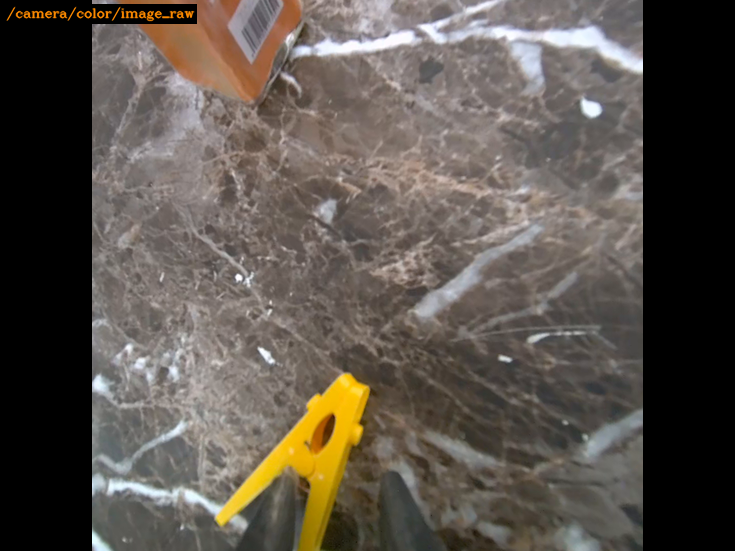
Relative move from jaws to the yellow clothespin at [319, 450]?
Approximately 0.2 in to the left, 0.4 in up and 0.2 in forward.

